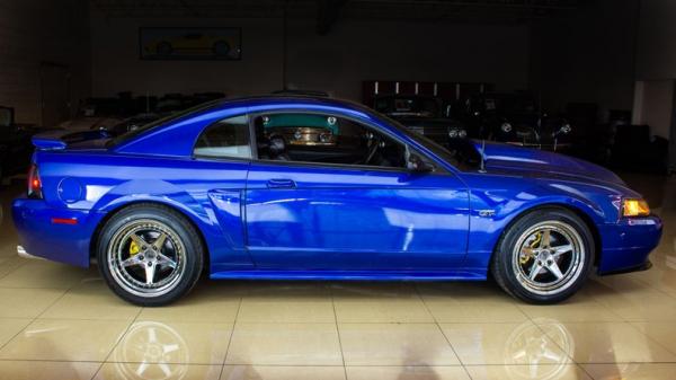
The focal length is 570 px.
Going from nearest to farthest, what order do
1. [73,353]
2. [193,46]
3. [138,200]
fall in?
1. [73,353]
2. [138,200]
3. [193,46]

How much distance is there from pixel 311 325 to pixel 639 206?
2.46m

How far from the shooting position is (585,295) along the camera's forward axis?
432 centimetres

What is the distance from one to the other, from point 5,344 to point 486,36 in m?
20.9

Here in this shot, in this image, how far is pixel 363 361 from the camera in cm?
315

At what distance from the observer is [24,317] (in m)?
3.68

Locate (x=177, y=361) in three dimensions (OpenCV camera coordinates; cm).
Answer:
(-87, 93, 312)

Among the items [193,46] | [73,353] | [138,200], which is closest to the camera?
[73,353]

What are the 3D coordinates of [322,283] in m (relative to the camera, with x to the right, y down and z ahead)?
(-0.12, 0.73, 4.46)

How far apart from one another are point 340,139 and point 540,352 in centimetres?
457

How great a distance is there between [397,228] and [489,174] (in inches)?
29.5

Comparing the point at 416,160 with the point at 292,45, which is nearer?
the point at 416,160

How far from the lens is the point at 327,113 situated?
3.90 meters

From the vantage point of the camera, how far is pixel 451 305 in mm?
4078

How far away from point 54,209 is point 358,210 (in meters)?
1.99

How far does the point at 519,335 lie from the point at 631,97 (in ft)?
42.7

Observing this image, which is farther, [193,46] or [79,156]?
[193,46]

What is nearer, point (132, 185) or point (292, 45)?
point (132, 185)

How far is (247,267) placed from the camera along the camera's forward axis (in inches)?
152

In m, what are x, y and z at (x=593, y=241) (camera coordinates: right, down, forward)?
(1.77, 0.36, 3.97)

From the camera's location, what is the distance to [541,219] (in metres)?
3.89

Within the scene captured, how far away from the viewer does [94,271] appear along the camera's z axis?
463 cm

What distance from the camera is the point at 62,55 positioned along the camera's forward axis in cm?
1756
